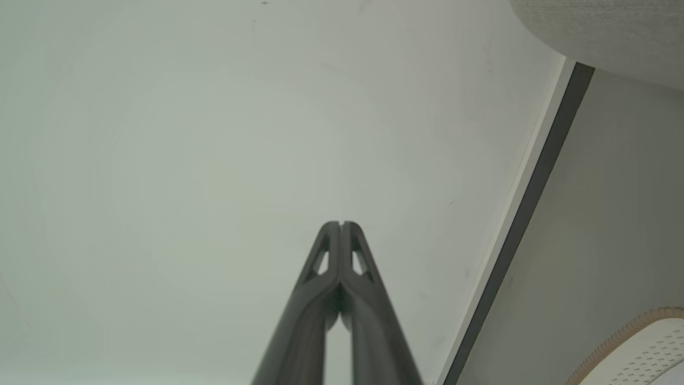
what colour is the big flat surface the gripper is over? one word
White
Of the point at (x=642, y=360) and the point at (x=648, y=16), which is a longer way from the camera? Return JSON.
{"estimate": "point at (x=642, y=360)"}
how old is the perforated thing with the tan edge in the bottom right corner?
can't tell from a photo
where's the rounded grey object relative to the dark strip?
It's at the top end of the dark strip, partly covering it.
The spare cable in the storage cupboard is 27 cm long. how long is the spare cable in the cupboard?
The spare cable is 27 cm long.
